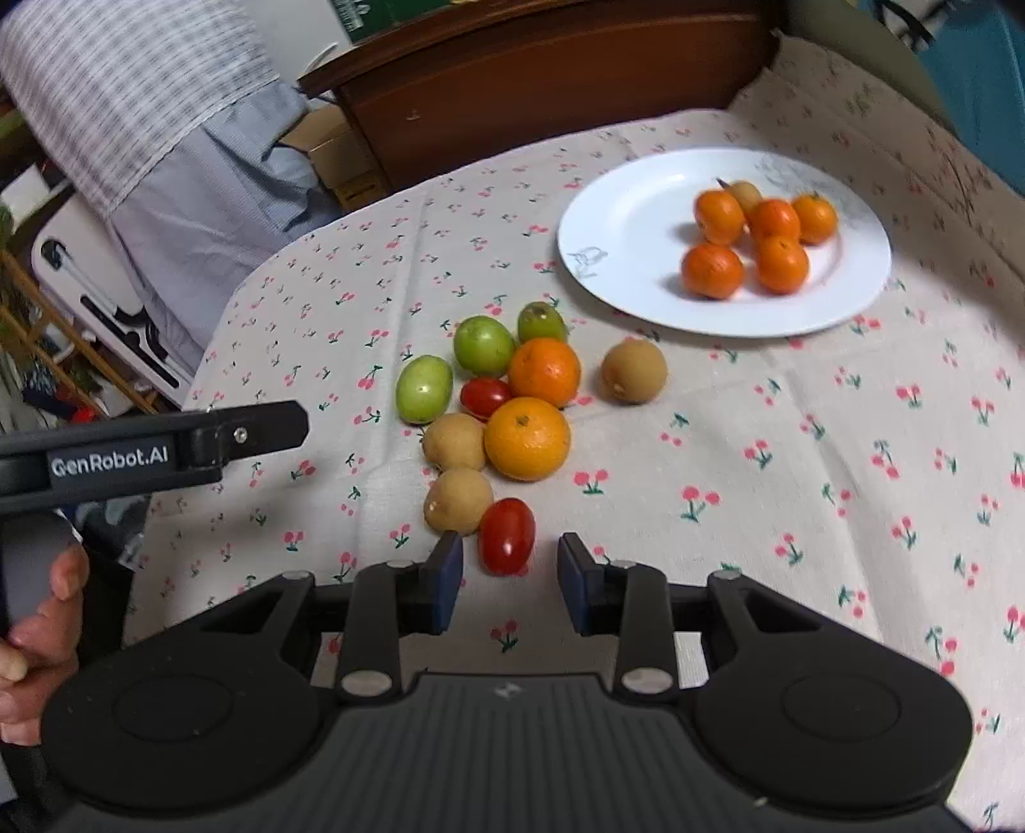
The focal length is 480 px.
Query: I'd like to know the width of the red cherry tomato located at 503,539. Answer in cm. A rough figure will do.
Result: about 2 cm
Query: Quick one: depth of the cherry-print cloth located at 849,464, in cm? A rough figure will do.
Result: about 15 cm
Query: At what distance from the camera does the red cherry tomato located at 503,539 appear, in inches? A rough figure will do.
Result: about 7 in
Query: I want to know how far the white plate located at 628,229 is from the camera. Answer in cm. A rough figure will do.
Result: about 27 cm
